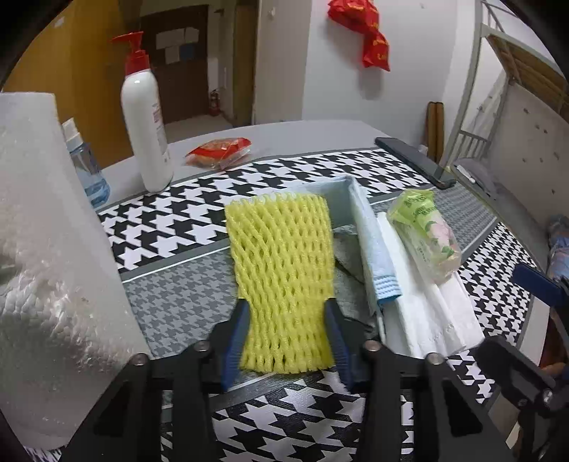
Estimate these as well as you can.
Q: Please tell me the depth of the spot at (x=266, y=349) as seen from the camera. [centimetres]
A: 11.1
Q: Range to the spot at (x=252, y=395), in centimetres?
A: 10.3
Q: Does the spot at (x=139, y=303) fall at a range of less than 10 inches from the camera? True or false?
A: true
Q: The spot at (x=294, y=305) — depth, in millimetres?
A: 120
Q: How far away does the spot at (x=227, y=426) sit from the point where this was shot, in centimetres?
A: 8.9
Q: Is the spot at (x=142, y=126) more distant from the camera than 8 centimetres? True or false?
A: true
